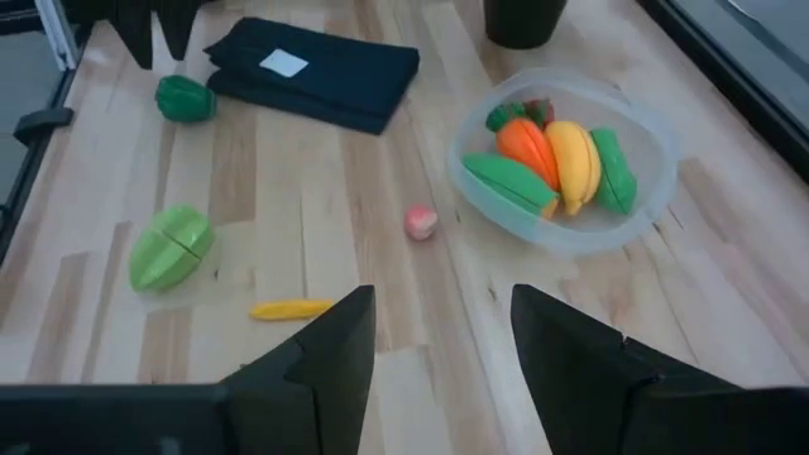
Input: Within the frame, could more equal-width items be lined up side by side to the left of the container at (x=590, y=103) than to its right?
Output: yes
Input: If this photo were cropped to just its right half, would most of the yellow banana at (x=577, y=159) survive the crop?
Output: yes
